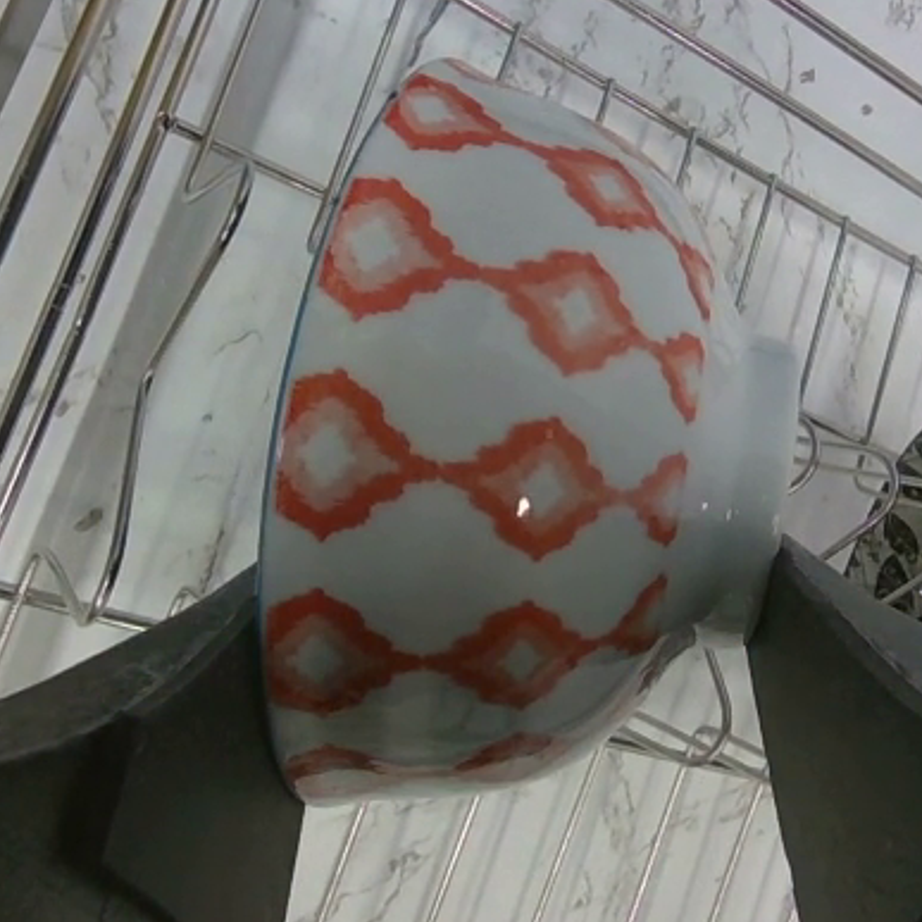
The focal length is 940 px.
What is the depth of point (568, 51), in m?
0.28
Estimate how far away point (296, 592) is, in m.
0.10
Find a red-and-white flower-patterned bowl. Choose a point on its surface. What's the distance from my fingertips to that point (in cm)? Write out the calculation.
Where the fingertips would meet: at (536, 549), depth ~ 14.9 cm
Red-and-white flower-patterned bowl: at (534, 434), depth ~ 9.9 cm
Ahead = object depth - fingertip depth = 9.9 - 14.9 = -5.0 cm
Right of the fingertips ~ 0.0 cm
Down from the fingertips ~ -1.9 cm
Distance = sqrt(ahead**2 + right**2 + down**2) = sqrt((-5.0)**2 + 0.0**2 + (-1.9)**2) = 5.3 cm
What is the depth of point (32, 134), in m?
0.22
